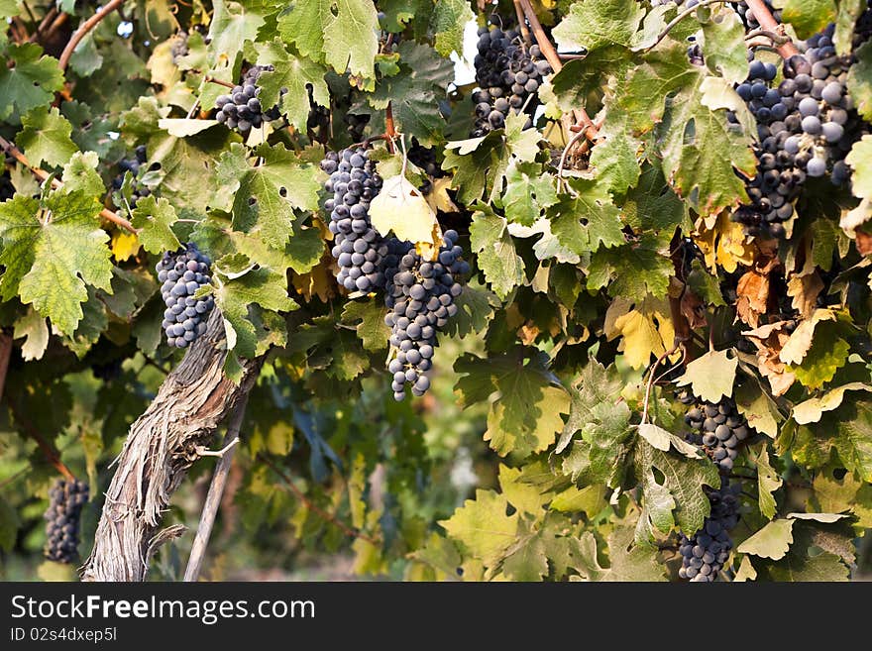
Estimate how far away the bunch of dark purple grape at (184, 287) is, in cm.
219.5
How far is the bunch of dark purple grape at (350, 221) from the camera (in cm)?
194.1
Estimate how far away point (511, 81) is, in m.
2.094
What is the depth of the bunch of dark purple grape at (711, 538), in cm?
219.7
